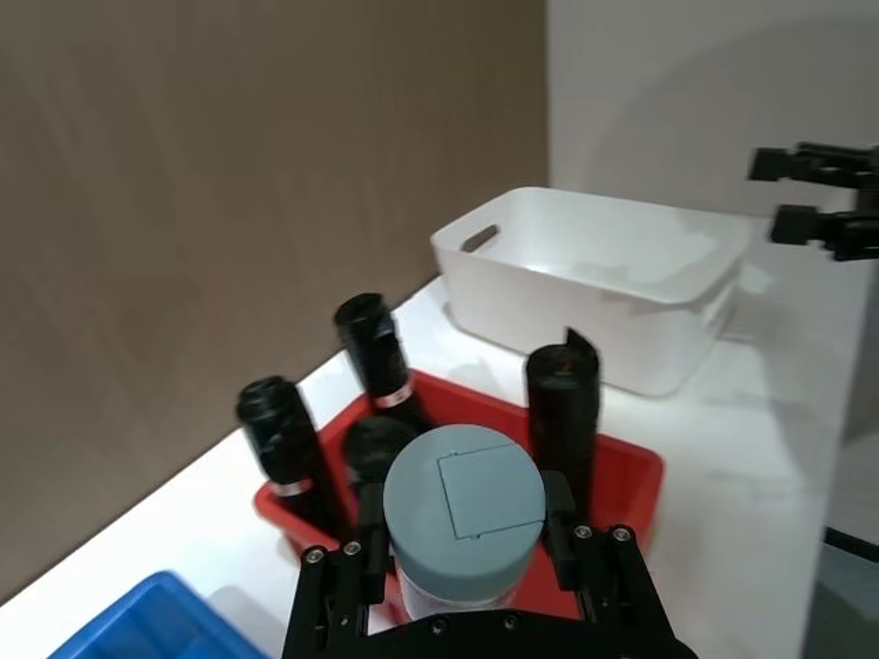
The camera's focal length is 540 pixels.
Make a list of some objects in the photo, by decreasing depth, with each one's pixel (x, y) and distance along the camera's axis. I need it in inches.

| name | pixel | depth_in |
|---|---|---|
| white plastic bin | [650, 286] | 26.6 |
| black bottle | [364, 324] | 15.3 |
| red plastic bin | [626, 478] | 15.3 |
| blue plastic bin | [160, 617] | 13.4 |
| black bottle | [275, 419] | 13.0 |
| black bottle | [563, 380] | 12.0 |
| black bottle | [371, 444] | 11.0 |

